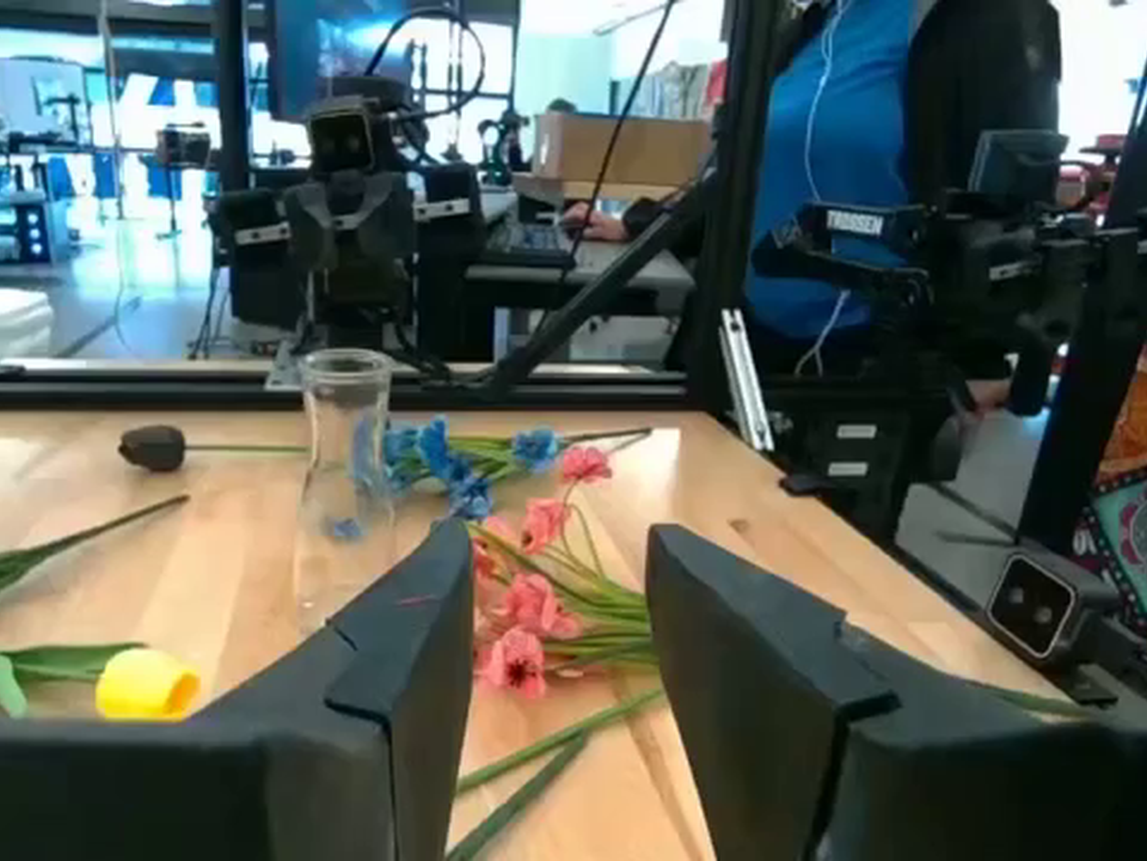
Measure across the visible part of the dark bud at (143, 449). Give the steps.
Physical span ≈ 4.6 cm
Edges: (120, 449), (185, 449)
Apparent span = 185 − 120 = 65 px
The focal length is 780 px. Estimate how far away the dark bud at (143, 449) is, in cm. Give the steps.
Distance = focal length × physical span / apparent span = 780 × 4.6 / 65 = 55.2 cm
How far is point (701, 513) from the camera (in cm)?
57.2
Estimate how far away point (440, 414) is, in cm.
75.1
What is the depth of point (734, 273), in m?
0.751
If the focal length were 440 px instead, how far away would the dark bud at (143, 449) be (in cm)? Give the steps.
Distance = focal length × physical span / apparent span = 440 × 4.6 / 65 = 31.1 cm
